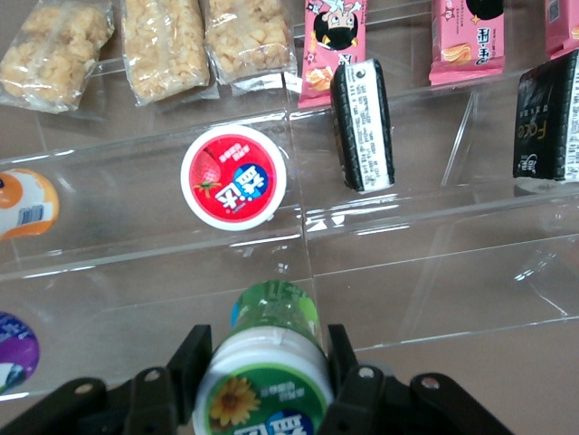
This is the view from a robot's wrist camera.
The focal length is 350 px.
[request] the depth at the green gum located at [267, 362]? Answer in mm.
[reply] Roughly 123 millimetres from the viewpoint.
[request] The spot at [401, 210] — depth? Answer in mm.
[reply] About 346 millimetres from the camera.
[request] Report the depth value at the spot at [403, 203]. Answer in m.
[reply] Maybe 0.345 metres.
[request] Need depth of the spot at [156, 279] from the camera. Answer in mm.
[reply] The depth is 346 millimetres.
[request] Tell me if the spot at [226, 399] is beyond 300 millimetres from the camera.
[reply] No
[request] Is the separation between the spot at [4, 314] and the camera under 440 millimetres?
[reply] Yes
